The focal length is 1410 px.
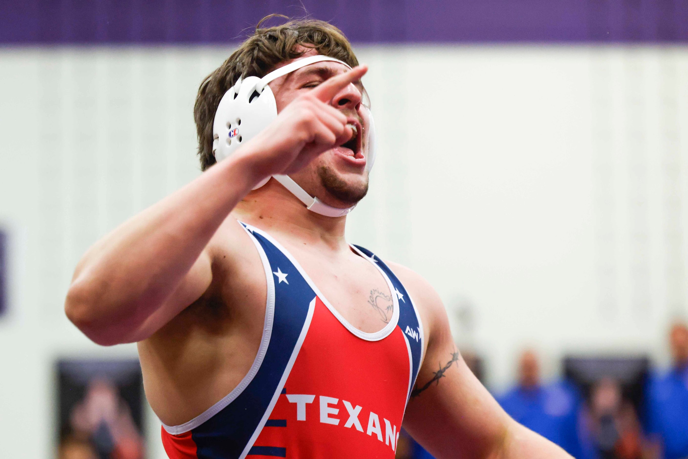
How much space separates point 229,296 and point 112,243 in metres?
0.61

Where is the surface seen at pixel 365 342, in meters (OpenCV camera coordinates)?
(0.05, 0.27, 3.33)

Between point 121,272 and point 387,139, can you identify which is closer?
point 121,272

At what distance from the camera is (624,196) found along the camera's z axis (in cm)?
1344

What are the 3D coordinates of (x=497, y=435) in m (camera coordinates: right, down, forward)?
(0.43, 0.58, 3.95)

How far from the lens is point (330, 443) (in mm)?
3074

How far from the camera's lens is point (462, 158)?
14.0 m

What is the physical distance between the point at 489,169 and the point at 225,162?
11.6 meters

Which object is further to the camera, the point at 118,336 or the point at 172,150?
the point at 172,150

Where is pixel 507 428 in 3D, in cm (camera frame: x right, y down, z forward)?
(46, 56, 396)

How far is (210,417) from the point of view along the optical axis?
295cm

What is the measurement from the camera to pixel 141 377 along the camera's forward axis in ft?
44.0

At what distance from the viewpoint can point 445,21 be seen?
1322cm

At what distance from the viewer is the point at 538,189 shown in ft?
45.3

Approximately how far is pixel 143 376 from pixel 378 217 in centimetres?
1031

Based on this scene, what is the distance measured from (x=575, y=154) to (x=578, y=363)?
2.02 metres

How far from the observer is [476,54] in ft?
47.3

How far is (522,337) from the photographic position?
13.7 metres

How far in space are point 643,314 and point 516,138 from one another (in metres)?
2.16

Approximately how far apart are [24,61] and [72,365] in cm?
300

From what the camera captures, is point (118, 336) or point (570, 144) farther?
point (570, 144)
